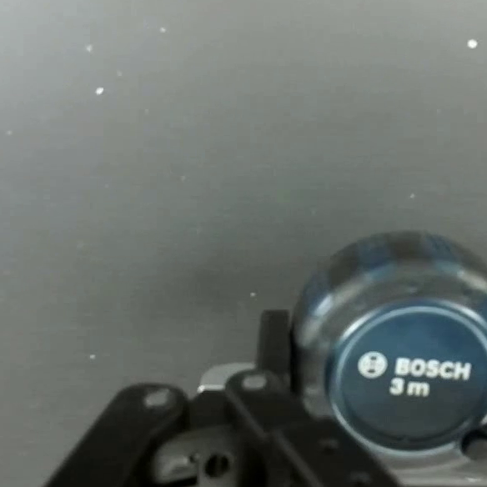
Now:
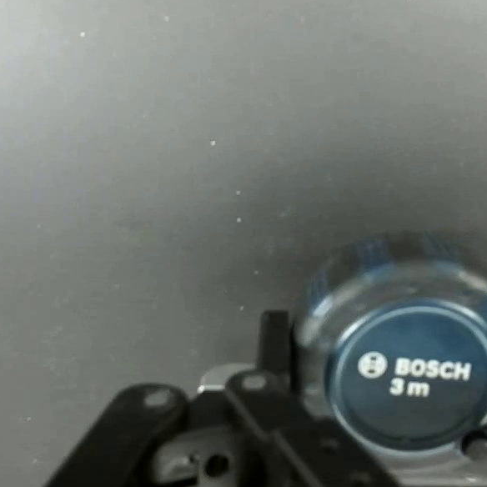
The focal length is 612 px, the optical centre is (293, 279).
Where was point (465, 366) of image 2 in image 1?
moved
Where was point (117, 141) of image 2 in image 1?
out of view
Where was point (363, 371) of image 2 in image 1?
moved
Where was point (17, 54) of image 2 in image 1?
out of view
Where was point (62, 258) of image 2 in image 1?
out of view
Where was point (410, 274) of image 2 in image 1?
moved
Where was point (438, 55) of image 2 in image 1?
out of view
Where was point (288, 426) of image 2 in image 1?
on the gripper
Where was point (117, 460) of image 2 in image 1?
on the gripper
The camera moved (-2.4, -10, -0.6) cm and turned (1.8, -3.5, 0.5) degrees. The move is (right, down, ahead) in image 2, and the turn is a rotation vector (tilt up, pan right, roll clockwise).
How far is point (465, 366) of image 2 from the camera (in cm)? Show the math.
In image 1: it moved, so can't triangulate
Depth ≈ 14.4 cm
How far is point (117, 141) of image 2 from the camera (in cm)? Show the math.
In image 1: out of view, so can't triangulate
Depth ≈ 18.5 cm
